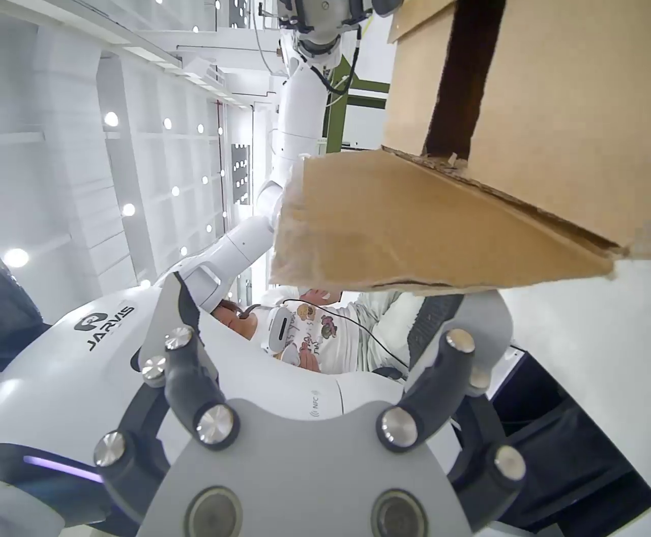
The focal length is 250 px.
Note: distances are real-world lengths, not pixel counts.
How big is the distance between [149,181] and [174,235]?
1374 millimetres

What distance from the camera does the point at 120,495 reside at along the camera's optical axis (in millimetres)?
49

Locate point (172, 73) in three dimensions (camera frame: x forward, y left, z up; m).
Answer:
(5.376, 3.380, 4.345)

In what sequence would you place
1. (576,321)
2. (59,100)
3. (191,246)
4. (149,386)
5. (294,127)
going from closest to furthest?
(149,386)
(576,321)
(294,127)
(59,100)
(191,246)

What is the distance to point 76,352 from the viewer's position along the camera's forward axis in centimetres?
24.2

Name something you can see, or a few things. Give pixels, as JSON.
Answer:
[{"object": "box", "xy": [549, 101]}]

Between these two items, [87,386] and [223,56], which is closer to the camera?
[87,386]

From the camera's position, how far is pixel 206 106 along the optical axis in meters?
6.582

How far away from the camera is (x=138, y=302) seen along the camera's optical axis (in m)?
0.321

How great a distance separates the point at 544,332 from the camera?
9.59 inches

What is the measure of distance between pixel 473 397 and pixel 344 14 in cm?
38.4

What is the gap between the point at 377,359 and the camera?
75.7cm

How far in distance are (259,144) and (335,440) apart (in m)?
7.885

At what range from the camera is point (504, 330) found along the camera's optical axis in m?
0.073

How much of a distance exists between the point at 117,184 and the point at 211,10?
176.56 inches

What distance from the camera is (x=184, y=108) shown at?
5.843 metres

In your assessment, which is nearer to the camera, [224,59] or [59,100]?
[59,100]

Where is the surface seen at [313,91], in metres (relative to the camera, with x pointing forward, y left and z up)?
(0.399, 0.006, 0.283)
